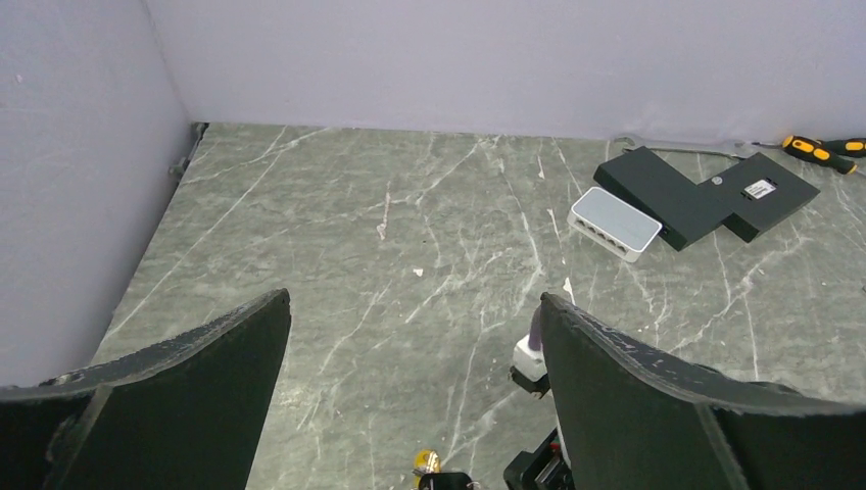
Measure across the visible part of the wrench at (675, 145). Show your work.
True span ≈ 22.2 cm
Edge pixels: (625, 142), (757, 150)
Span in the image = √((757 − 625)² + (150 − 142)²) = 132 px
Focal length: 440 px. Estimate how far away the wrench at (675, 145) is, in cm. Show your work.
Distance from the camera = focal length × true span ÷ span in the image = 440 × 22.2 ÷ 132 = 74.0 cm
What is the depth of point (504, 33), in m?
0.589
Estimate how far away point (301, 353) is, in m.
0.451
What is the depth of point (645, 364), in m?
0.085
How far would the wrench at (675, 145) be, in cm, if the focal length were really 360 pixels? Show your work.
Distance from the camera = focal length × true span ÷ span in the image = 360 × 22.2 ÷ 132 = 60.5 cm
